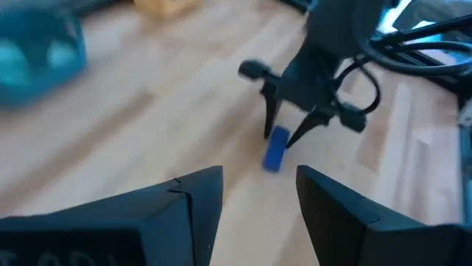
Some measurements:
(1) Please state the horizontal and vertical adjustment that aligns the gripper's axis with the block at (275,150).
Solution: 0.045 meters right, 0.089 meters down.
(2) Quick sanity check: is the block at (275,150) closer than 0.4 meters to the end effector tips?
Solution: Yes.
